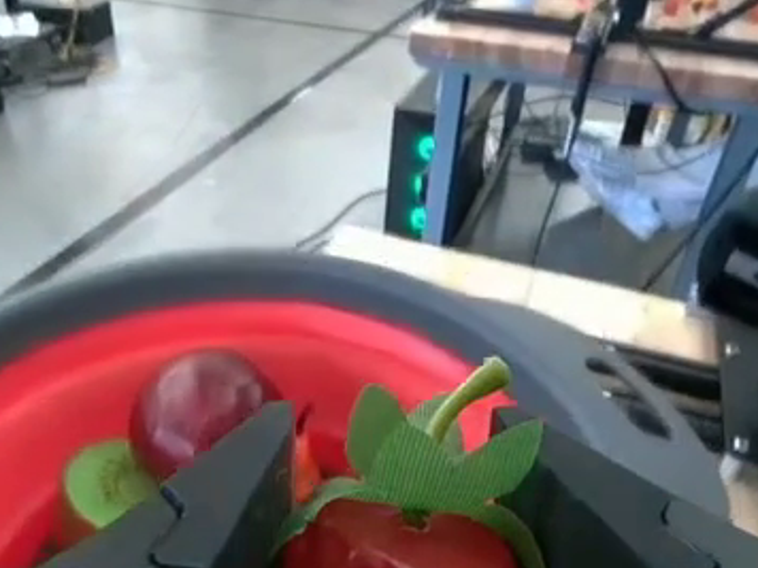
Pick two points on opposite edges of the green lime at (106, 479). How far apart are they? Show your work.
Actual size ≈ 2.1 cm
Endpoints: (69, 507), (134, 459)
Size in the image = √((134 - 69)² + (507 - 459)²) = 81 px
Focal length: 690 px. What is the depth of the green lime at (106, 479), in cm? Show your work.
Depth = focal length × actual size / size in the image = 690 × 2.1 / 81 = 17.9 cm
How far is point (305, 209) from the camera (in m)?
2.443
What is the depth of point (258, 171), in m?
2.690
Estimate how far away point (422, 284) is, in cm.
22.5
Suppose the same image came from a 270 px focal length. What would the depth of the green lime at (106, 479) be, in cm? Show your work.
Depth = focal length × actual size / size in the image = 270 × 2.1 / 81 = 7.0 cm
